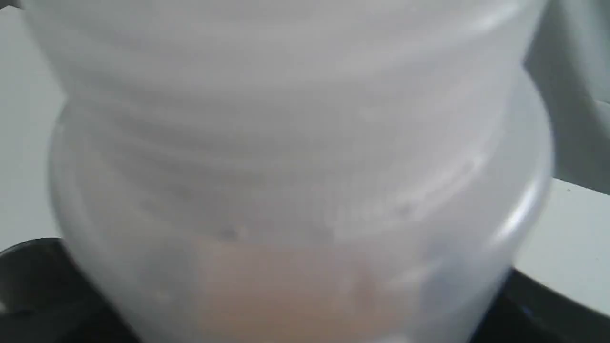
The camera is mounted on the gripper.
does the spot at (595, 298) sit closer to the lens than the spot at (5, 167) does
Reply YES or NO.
YES
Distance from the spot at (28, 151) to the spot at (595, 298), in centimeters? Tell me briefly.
Best guess: 63.4 centimeters.
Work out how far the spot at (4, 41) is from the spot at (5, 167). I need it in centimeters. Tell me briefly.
Roughly 32.2 centimeters in a straight line.
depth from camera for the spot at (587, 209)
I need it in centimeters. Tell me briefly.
Close to 46.7 centimeters.
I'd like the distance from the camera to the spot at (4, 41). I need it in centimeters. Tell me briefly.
Around 70.6 centimeters.
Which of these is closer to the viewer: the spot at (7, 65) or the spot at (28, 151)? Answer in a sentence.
I'd say the spot at (28, 151).
